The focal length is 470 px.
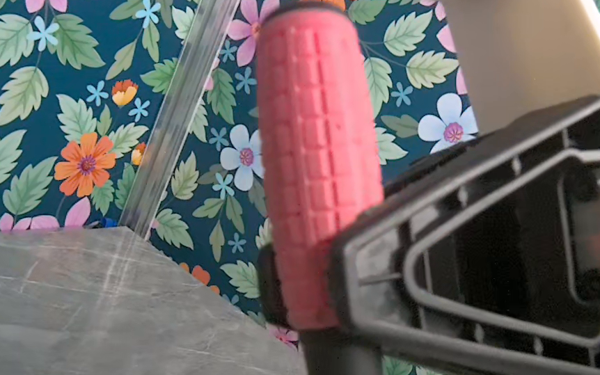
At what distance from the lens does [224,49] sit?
739 millimetres

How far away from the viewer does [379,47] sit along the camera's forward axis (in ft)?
2.07

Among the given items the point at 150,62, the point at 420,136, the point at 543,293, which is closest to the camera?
the point at 543,293

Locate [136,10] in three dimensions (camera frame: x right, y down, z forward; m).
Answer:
(-0.191, -0.196, 0.647)

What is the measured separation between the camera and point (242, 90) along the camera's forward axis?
732 mm

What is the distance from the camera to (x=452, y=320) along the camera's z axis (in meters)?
0.09

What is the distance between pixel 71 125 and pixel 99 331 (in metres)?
0.26

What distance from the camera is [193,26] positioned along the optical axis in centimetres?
73.0

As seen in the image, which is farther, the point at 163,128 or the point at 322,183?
the point at 163,128

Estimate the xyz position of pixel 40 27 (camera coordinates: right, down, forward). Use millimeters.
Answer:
(-260, -149, 562)

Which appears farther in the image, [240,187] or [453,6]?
[240,187]

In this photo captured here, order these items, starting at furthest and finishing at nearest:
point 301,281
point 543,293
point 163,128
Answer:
point 163,128, point 543,293, point 301,281

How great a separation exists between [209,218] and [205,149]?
9.8 centimetres

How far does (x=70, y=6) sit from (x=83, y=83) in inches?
3.30

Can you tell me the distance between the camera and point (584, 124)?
10.4 cm

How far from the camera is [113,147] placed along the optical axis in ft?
2.31

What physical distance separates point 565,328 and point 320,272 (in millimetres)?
63

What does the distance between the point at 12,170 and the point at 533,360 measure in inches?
24.79

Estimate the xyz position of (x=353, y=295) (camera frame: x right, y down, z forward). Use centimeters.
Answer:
(0.9, 1.7, 7.6)

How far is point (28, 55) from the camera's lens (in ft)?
1.85

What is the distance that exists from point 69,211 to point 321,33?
67.4cm

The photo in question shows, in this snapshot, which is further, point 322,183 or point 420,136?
point 420,136

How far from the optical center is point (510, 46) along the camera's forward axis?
0.14 m
